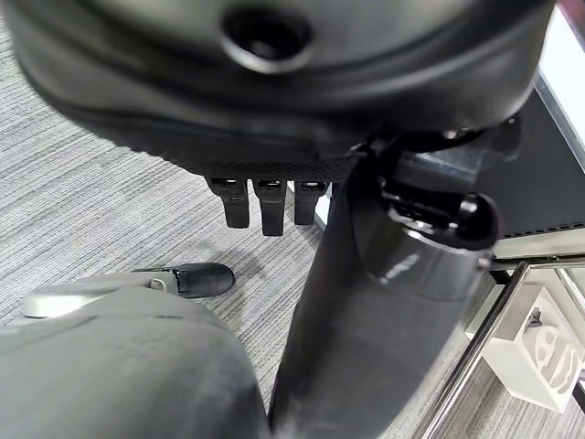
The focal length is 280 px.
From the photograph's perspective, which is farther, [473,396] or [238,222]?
[473,396]

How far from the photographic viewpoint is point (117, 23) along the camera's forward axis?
4.2cm

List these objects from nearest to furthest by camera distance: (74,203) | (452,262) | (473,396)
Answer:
(452,262) → (74,203) → (473,396)

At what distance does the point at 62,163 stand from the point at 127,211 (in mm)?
153

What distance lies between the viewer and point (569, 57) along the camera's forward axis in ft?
0.773

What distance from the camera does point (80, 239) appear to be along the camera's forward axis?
1.812ft

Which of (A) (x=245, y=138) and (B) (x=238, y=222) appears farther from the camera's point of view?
(B) (x=238, y=222)

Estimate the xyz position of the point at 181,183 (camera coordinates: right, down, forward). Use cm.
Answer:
(-28.0, -10.6, 62.5)

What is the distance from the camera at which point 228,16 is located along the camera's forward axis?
0.042 metres

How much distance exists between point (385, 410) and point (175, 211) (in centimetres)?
61.6

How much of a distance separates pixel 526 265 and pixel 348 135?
0.780 m

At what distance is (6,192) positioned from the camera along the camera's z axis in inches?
20.52

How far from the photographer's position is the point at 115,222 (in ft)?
1.884

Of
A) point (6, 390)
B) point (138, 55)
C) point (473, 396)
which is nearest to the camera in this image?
point (138, 55)

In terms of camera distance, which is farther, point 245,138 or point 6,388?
point 6,388

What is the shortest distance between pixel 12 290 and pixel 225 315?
1.279ft

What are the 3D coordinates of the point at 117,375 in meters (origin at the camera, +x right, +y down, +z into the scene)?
(-0.093, 0.072, 0.137)

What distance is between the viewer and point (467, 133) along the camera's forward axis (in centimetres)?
6.4

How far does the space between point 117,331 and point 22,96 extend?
0.676 metres

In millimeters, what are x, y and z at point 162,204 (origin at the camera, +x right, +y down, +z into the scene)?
(-314, -57, 607)

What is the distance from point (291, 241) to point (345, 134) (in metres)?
0.636

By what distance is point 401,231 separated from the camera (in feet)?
0.239

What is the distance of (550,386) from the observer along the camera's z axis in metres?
0.728
